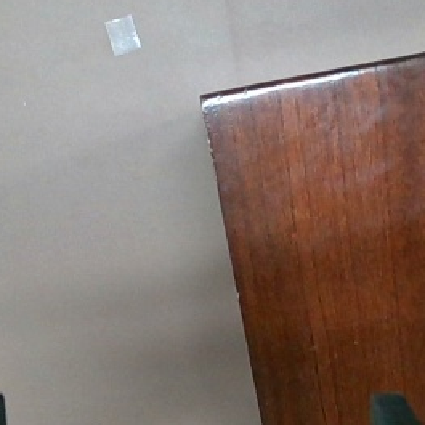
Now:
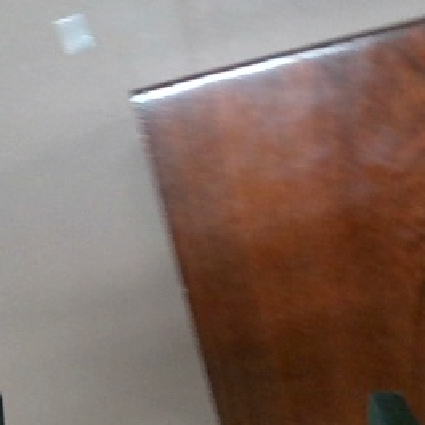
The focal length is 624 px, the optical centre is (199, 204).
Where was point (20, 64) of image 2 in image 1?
[67, 63]
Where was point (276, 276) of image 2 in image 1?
[331, 287]
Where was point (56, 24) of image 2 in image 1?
[105, 25]
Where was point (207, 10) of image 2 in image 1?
[257, 19]
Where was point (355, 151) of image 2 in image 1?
[417, 168]
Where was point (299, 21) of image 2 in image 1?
[347, 36]
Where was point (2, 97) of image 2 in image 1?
[48, 93]
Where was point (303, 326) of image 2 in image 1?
[354, 338]
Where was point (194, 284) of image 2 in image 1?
[249, 291]
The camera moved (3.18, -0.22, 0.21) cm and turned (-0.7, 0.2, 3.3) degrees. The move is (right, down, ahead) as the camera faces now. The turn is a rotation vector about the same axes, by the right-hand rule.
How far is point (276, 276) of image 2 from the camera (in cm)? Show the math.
In image 1: (331, 287)
Lens distortion: small
With the camera's turn undone = (331, 287) rotated by (0.7, -0.2, -3.3) degrees = (333, 272)
Shift in x = 333 − 276 = 57 px
Pixels from centre = 333 − 199 = 134 px
Depth = (focal length × move right − pixels from centre × move ahead) ÷ shift = (624 × 3.18 − 134 × 0.21) ÷ 57 = (1984.32 − 28.14) ÷ 57 = 1956.18 ÷ 57 = 34.3 cm
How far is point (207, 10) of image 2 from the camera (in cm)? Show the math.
In image 1: (257, 19)
Lens distortion: small
With the camera's turn undone = (257, 19) rotated by (0.7, -0.2, -3.3) degrees = (244, 8)
Shift in x = 244 − 207 = 37 px
Pixels from centre = 244 − 199 = 45 px
Depth = (focal length × move right − pixels from centre × move ahead) ÷ shift = (624 × 3.18 − 45 × 0.21) ÷ 37 = (1984.32 − 9.45) ÷ 37 = 1974.87 ÷ 37 = 53.4 cm
